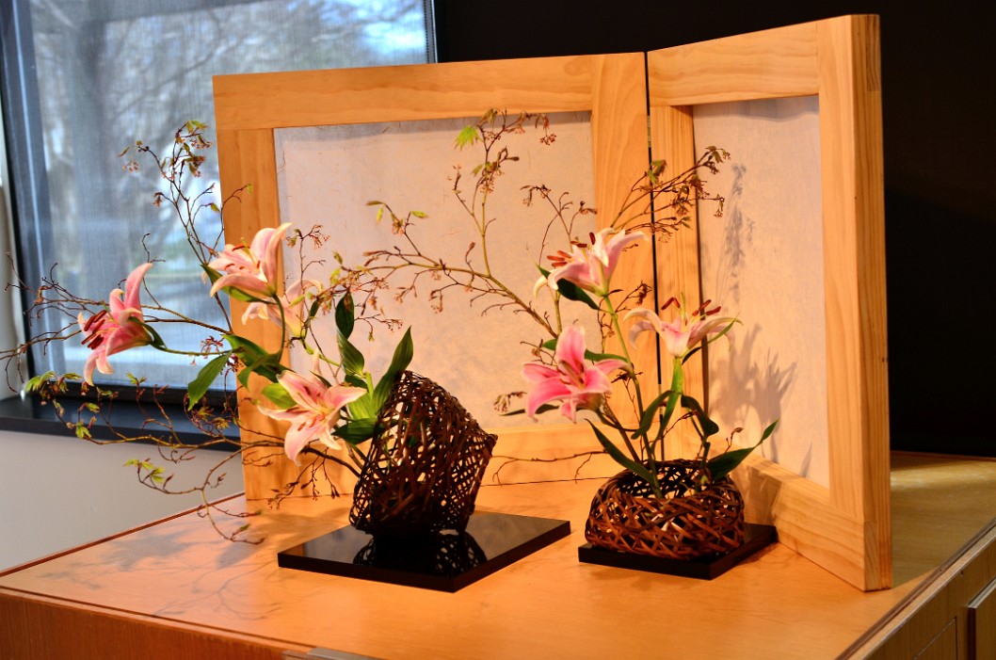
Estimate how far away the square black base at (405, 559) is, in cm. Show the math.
Edges: (278, 565), (570, 531)
True size: about 29.8 cm
Size in the image = sqrt((570 - 278)^2 + (565 - 531)^2) = 294 px
Focal length: about 1090 px
Distance = focal length * true size / size in the image = 1090 * 29.8 / 294 = 110.5 cm
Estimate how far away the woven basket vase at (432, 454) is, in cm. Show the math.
Edges: (431, 380), (375, 537)
True size: about 17.0 cm
Size in the image = sqrt((431 - 375)^2 + (537 - 380)^2) = 167 px
Distance = focal length * true size / size in the image = 1090 * 17.0 / 167 = 111.0 cm
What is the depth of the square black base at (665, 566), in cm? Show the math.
Edges: (579, 561), (777, 538)
True size: about 19.1 cm
Size in the image = sqrt((777 - 579)^2 + (561 - 538)^2) = 199 px
Distance = focal length * true size / size in the image = 1090 * 19.1 / 199 = 104.6 cm
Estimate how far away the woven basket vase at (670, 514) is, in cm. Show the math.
Edges: (585, 522), (745, 521)
True size: about 15.2 cm
Size in the image = sqrt((745 - 585)^2 + (522 - 521)^2) = 160 px
Distance = focal length * true size / size in the image = 1090 * 15.2 / 160 = 103.5 cm
